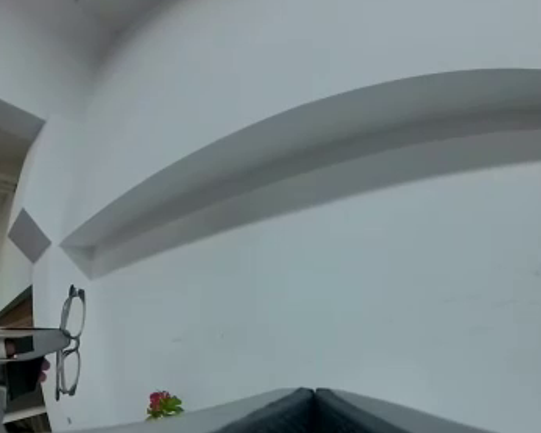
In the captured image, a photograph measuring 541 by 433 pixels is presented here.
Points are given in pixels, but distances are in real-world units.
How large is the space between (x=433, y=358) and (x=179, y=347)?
0.71 m

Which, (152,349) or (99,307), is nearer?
(152,349)

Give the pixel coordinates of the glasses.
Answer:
[69,341]

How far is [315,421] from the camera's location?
0.08 meters

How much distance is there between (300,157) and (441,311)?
0.52 metres

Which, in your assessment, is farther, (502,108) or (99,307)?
(99,307)

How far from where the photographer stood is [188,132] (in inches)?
24.94

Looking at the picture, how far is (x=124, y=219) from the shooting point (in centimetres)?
85.5

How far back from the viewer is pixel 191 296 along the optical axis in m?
0.68

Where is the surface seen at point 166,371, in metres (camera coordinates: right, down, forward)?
(-0.362, 0.480, 0.649)

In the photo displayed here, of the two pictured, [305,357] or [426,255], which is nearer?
[426,255]

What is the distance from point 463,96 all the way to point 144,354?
3.961 ft

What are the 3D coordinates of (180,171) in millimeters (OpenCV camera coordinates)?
(-245, -128, 656)

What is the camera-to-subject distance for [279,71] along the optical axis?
1.843ft

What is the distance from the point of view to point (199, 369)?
1.956 ft

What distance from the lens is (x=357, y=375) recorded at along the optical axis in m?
0.42

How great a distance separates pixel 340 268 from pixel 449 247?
0.833ft

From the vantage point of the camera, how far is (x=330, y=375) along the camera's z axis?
441 mm
